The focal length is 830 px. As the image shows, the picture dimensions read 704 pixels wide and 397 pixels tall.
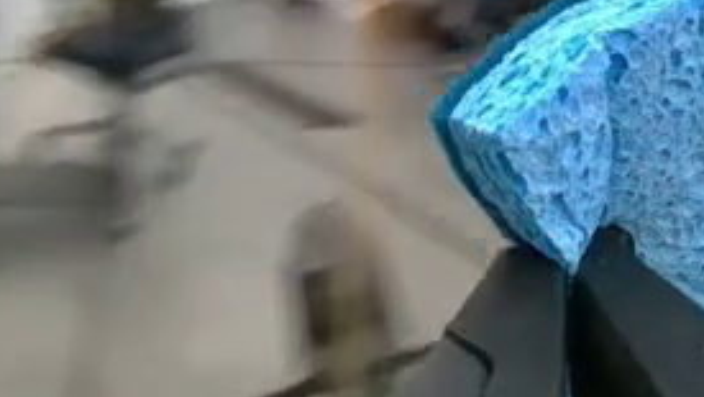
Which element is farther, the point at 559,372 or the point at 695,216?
the point at 695,216

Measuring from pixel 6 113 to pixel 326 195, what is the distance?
139.0 centimetres

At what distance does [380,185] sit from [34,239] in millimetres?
1625

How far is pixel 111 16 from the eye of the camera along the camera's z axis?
9.571ft

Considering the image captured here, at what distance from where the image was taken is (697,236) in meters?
0.108

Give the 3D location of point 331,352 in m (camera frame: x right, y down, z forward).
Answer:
(-0.039, 0.356, 2.027)

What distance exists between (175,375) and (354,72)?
3181mm

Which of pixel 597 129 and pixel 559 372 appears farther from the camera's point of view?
pixel 597 129

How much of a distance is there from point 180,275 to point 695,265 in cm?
295.8

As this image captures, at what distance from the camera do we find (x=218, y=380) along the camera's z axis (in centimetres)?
244.9

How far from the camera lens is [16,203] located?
3326 mm

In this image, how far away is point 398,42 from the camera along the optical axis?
5.298 m

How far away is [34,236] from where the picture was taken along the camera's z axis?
3110mm

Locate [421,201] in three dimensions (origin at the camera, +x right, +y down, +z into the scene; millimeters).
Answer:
(342, 7, 4007)

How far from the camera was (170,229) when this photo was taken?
3337 millimetres

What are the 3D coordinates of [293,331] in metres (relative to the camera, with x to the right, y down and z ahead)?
(-0.175, 0.418, 2.762)

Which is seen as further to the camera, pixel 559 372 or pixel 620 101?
pixel 620 101

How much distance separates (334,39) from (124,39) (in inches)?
100.91

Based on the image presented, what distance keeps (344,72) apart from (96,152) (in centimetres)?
192.4

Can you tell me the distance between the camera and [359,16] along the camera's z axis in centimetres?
533.3

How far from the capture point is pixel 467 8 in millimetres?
5064
